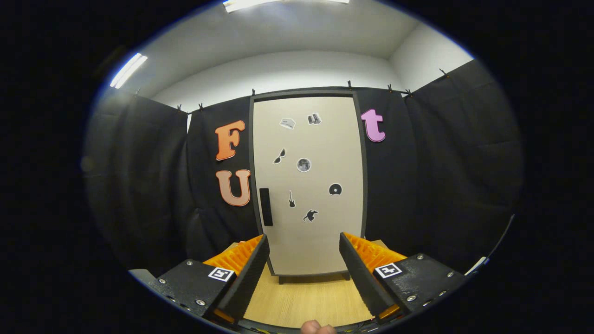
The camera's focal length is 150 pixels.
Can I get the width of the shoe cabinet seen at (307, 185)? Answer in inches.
13.2

